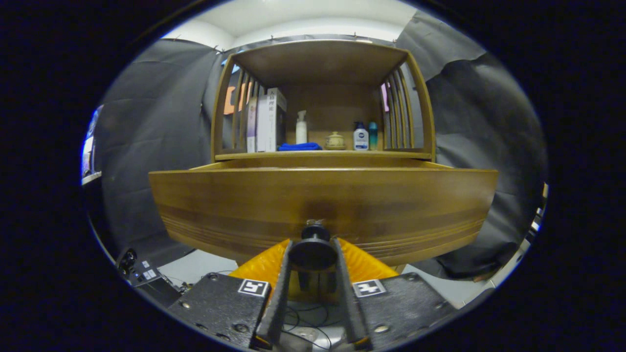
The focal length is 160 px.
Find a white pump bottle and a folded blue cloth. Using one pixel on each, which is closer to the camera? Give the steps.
White pump bottle: at (301, 127), depth ≈ 59.0 cm
Folded blue cloth: at (300, 146), depth ≈ 51.0 cm
Compare the depths: 51.0 < 59.0
Closer: folded blue cloth
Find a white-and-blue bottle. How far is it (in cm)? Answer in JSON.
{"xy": [361, 137], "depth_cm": 59.6}
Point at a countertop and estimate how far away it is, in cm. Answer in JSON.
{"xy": [323, 155], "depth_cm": 32.0}
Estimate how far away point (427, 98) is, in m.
0.265
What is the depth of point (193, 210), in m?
0.145
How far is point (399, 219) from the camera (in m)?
0.138
